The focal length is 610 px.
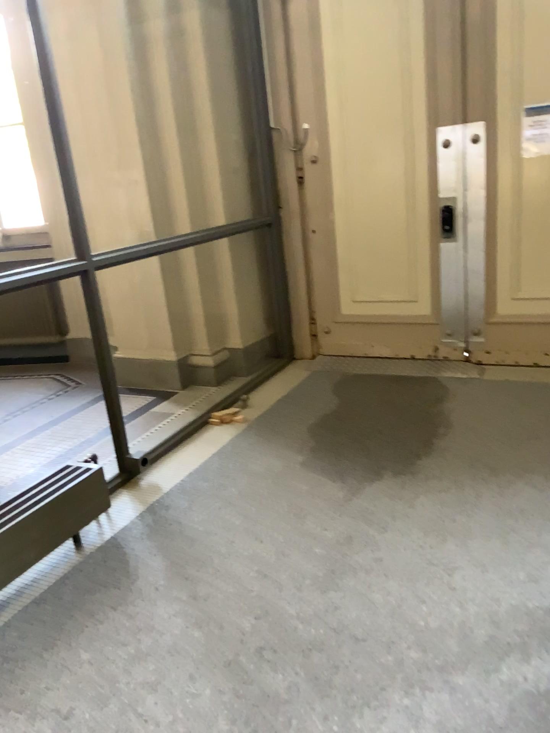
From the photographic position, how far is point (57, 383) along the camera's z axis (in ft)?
16.1

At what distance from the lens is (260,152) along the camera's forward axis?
4551 mm

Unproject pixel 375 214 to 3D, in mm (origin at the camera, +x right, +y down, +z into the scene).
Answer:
(705, -1064, 4328)

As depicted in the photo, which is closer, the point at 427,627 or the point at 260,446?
the point at 427,627

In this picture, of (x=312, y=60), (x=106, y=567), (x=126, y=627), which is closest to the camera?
(x=126, y=627)

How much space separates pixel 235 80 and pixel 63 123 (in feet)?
6.58

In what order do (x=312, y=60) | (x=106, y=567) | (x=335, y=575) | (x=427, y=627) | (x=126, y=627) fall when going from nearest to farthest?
(x=427, y=627) → (x=126, y=627) → (x=335, y=575) → (x=106, y=567) → (x=312, y=60)

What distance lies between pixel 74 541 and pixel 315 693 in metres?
1.33

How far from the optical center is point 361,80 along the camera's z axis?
4086 mm

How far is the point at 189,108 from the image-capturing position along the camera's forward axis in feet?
13.6

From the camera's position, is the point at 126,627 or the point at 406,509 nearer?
the point at 126,627

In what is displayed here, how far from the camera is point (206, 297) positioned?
180 inches

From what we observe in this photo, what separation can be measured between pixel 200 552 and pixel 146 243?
1723 mm

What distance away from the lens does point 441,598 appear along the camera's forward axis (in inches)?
82.3

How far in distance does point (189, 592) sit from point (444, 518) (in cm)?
109

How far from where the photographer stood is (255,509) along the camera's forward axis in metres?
2.78

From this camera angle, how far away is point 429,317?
440 cm

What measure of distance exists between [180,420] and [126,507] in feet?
3.43

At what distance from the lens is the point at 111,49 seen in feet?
13.2

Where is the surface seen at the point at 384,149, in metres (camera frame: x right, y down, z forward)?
(0.74, -1.47, 4.16)

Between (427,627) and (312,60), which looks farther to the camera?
(312,60)

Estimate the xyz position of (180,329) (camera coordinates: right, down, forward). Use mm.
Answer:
(-704, -258, 4477)

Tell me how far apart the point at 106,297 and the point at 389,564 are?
316 centimetres
